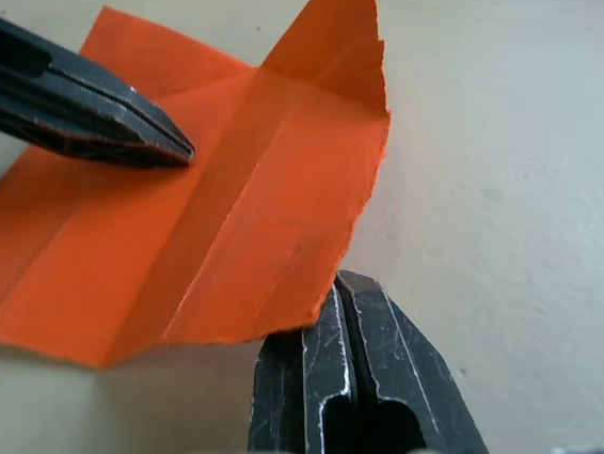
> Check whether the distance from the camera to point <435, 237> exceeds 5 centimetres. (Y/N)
Y
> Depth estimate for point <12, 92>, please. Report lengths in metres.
~0.129 metres
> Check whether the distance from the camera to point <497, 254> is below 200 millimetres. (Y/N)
Y
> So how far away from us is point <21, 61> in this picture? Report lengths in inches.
~5.2 inches
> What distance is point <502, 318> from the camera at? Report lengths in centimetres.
~11.0 centimetres
